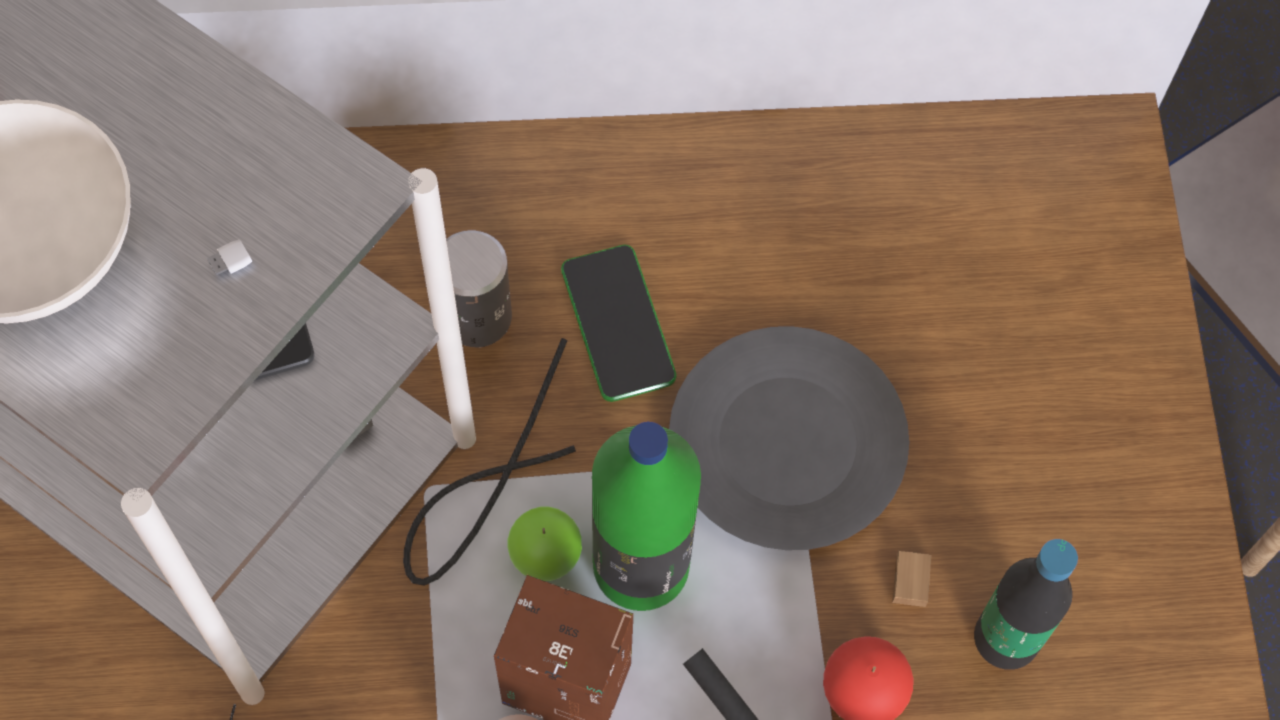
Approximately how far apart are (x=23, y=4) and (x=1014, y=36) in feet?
3.050

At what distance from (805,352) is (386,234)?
421mm

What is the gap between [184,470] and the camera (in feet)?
5.410

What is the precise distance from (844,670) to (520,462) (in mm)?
359

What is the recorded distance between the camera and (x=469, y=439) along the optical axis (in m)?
1.918

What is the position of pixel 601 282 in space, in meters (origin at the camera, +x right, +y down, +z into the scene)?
(-0.037, -0.074, 1.996)

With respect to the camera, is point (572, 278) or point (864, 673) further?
point (572, 278)

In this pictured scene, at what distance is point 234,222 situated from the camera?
146.3 centimetres

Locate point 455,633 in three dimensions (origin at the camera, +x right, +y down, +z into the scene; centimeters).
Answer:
(-16.5, 24.4, 186.4)

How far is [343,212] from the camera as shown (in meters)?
1.468

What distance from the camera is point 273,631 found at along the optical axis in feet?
6.068

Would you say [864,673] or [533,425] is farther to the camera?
[533,425]

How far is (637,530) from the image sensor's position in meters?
1.671

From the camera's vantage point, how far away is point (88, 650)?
185.3 cm

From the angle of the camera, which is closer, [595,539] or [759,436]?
[595,539]

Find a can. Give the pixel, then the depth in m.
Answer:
(480, 287), 1.866 m

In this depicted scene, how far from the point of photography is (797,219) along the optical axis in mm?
2036

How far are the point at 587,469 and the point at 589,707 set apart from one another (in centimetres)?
27.2
